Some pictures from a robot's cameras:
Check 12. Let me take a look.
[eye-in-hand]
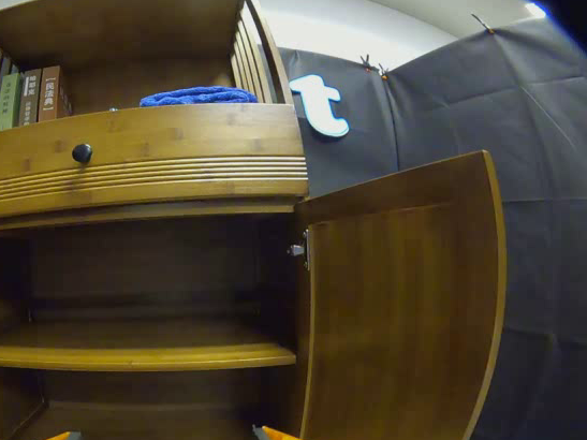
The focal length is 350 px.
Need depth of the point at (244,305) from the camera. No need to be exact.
around 318 mm
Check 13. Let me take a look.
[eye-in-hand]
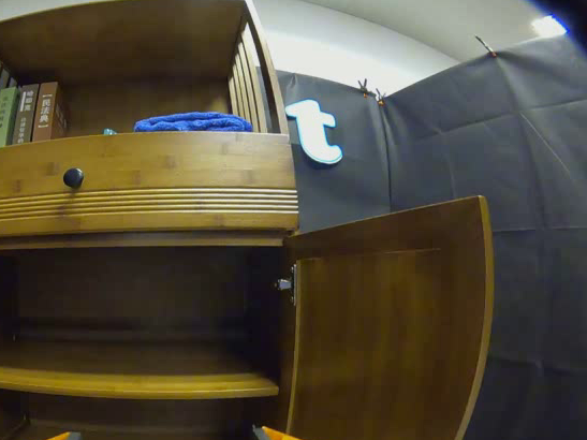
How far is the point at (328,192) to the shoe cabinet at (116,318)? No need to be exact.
around 316 mm
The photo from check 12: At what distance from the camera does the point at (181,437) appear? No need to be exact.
around 224 mm
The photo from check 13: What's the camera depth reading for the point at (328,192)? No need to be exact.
around 461 mm
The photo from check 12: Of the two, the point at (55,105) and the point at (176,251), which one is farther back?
the point at (176,251)
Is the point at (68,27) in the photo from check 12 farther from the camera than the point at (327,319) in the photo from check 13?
yes
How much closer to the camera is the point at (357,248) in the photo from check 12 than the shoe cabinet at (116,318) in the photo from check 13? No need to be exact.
131 mm
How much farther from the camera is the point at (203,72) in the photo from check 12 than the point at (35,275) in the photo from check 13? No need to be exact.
89 mm
